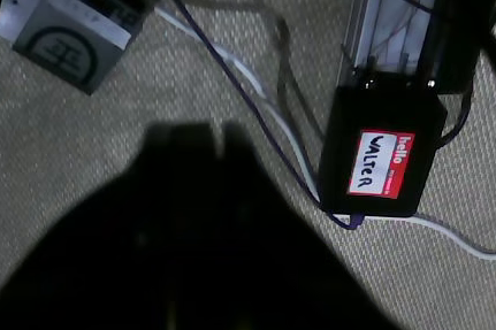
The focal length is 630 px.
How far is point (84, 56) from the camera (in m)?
0.61
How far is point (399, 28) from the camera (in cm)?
55.0
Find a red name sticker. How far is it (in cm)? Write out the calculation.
Position in the image: (381, 165)
Opposite edges: (373, 195), (388, 131)
Size in pixels = √((388 − 373)² + (195 − 131)²) = 66 px
True size ≈ 6.7 cm
Depth = focal length × true size ÷ size in pixels = 630 × 6.7 ÷ 66 = 64.0 cm
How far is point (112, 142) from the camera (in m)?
0.68
